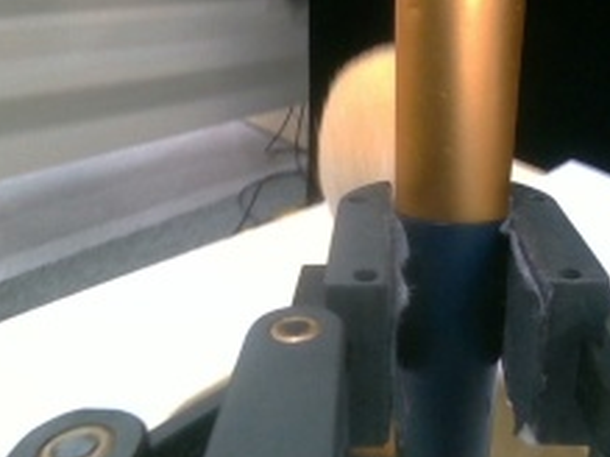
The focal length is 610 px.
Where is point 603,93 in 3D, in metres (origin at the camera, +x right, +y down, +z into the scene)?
(0.458, -0.207, 0.868)

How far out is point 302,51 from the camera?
5.579ft

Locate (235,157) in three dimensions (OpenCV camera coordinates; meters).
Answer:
(-0.217, -0.231, 1.991)

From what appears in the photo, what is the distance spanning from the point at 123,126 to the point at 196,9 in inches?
12.55

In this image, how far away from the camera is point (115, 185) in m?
1.773

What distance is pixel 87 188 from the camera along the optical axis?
173.9 centimetres

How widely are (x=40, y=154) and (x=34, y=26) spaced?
26.5 cm

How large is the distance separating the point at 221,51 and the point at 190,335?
1301 mm

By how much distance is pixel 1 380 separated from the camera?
312mm

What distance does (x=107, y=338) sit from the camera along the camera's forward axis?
338mm

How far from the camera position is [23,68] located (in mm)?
1244

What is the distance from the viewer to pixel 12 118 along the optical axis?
1.270 metres

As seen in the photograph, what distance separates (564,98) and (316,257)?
69.6 cm

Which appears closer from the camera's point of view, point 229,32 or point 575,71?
point 575,71

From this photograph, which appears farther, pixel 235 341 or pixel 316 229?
pixel 316 229

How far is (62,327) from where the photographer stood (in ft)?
1.130

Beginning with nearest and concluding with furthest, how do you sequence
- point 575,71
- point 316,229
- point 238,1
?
point 316,229
point 575,71
point 238,1

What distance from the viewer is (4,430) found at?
0.287 m

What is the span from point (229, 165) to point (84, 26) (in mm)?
724

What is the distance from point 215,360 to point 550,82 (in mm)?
829

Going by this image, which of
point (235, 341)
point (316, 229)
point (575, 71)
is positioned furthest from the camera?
point (575, 71)

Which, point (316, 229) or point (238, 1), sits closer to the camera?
point (316, 229)

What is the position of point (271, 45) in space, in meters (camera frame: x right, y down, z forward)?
(-0.085, -0.490, 1.625)
